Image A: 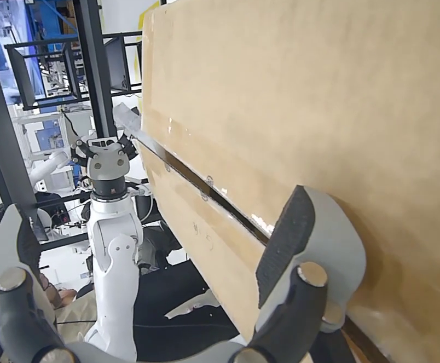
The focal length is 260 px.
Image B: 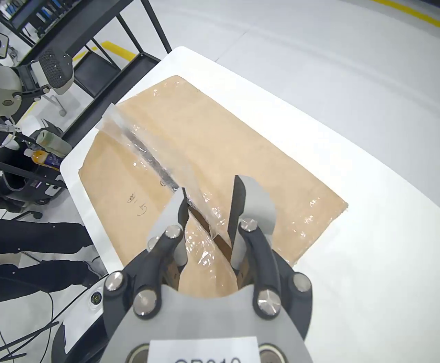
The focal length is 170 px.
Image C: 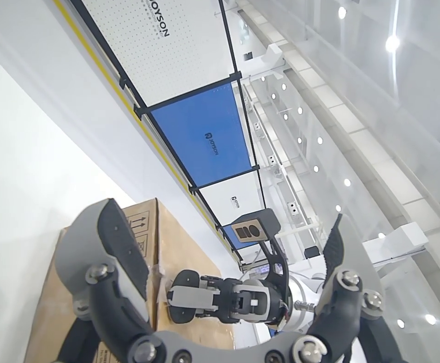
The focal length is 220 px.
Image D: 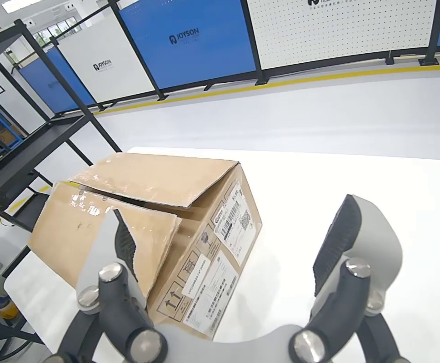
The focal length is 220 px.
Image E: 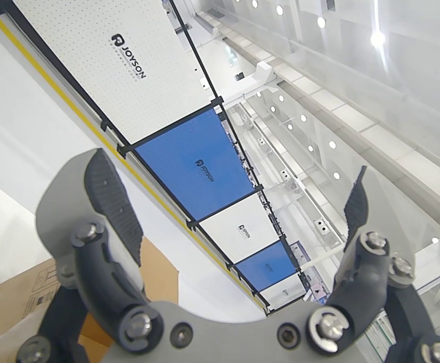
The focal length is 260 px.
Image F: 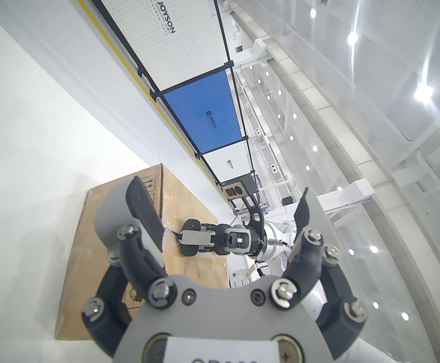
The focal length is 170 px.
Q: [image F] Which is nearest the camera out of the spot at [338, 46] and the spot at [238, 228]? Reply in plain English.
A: The nearer one is the spot at [238, 228].
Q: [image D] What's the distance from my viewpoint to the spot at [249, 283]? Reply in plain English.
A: I'd estimate 13.6 inches.
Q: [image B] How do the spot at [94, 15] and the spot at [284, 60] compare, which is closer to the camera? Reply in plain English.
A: It looks like the spot at [94, 15] is nearer.
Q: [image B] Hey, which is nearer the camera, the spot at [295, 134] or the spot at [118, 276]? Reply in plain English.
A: That's the spot at [118, 276].
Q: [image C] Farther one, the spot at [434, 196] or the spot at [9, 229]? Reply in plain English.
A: The spot at [434, 196] is more distant.
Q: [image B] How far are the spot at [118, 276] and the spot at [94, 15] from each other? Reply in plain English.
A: ~33.6 inches
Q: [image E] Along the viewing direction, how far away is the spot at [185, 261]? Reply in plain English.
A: The depth is 120.3 inches.
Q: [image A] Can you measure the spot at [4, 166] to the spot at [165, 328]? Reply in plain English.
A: roughly 25.4 inches
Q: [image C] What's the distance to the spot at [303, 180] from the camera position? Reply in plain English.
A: Looks like 406.6 inches.
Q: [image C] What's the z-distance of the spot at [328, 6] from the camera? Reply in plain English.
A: 372.7 inches.
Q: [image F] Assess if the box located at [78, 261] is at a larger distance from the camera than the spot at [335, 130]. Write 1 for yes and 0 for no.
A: 0
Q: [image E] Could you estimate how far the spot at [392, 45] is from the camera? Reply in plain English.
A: The spot at [392, 45] sits about 315.5 inches away.
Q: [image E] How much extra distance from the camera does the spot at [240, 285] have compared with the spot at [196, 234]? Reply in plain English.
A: Estimated 43.9 inches.
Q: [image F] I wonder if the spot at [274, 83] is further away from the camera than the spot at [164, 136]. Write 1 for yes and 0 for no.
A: 1
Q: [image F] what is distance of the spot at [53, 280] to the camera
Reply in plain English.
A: 8.3 inches from the camera.
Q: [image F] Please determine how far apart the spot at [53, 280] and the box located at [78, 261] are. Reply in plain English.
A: approx 1.4 inches
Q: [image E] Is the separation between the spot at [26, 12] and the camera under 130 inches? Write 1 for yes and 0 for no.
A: 1
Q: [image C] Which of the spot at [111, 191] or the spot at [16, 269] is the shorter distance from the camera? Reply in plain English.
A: The spot at [16, 269], I think.
